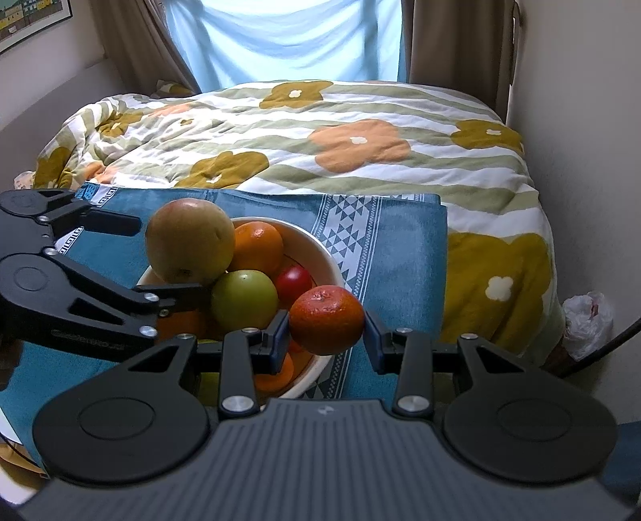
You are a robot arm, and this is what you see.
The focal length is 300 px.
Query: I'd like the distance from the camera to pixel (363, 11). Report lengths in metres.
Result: 1.102 metres or so.
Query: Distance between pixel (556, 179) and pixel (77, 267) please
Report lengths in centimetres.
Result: Estimated: 106.6 centimetres.
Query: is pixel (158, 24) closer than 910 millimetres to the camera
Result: No
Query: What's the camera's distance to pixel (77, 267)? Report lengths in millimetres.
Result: Pixel (77, 267) sits about 114 millimetres away.
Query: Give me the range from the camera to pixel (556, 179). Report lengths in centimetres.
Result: Somewhere near 71.0 centimetres.
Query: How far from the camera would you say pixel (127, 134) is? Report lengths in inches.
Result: Its depth is about 40.9 inches.
